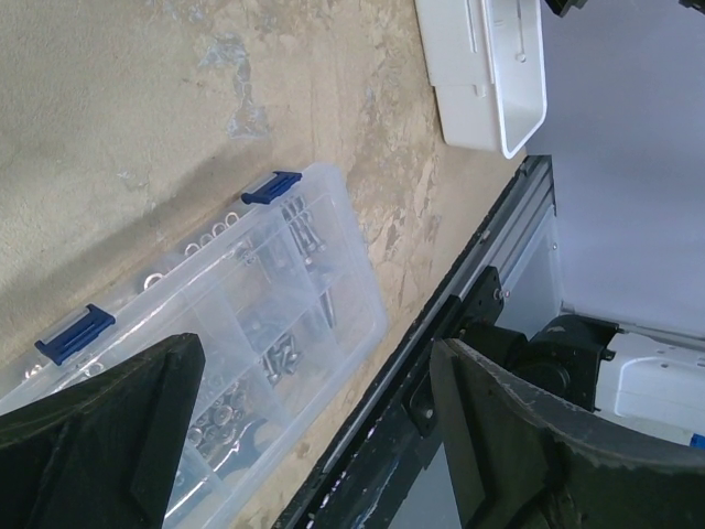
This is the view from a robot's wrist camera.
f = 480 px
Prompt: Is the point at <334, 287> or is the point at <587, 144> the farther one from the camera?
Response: The point at <587, 144>.

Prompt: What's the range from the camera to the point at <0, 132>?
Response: Roughly 0.183 m.

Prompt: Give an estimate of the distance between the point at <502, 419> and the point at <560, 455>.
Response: Roughly 0.022 m.

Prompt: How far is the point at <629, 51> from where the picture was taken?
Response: Roughly 0.506 m.

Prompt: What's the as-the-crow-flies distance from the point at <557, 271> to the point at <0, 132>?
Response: Roughly 0.733 m.

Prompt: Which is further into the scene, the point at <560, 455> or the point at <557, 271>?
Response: The point at <557, 271>.

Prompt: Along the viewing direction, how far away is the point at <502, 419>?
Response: Roughly 0.089 m.

